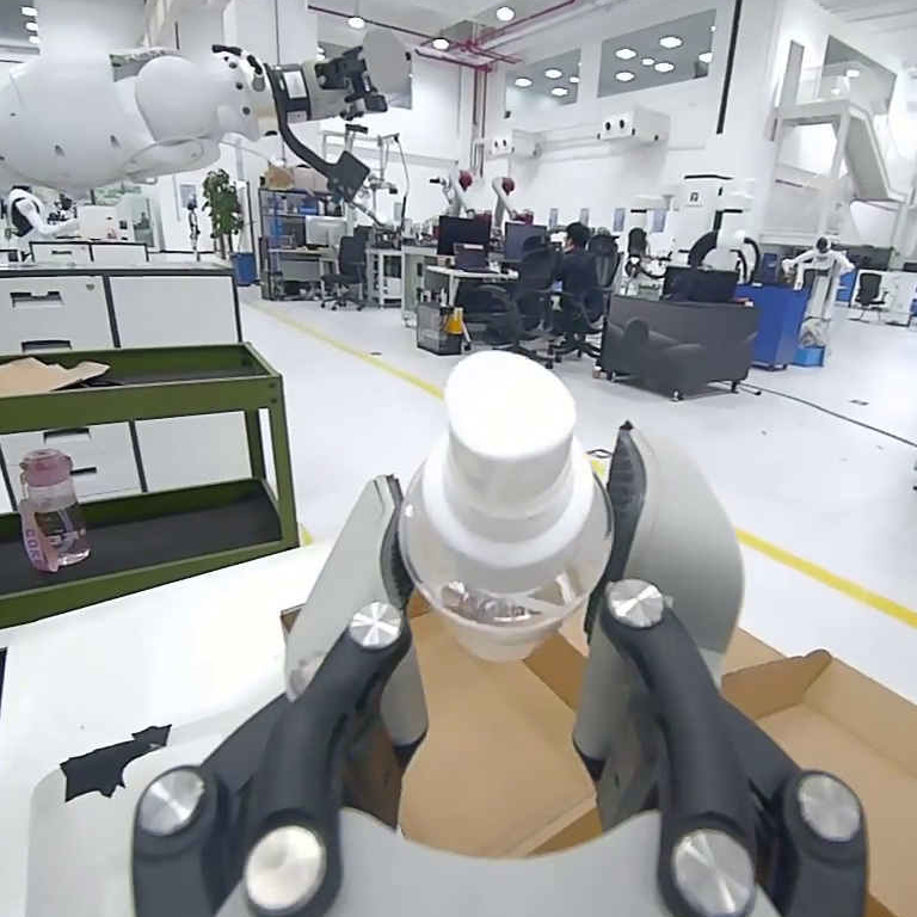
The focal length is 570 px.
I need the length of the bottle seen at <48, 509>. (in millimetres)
Approx. 214 millimetres
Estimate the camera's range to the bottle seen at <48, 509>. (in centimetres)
Approx. 100.2 centimetres
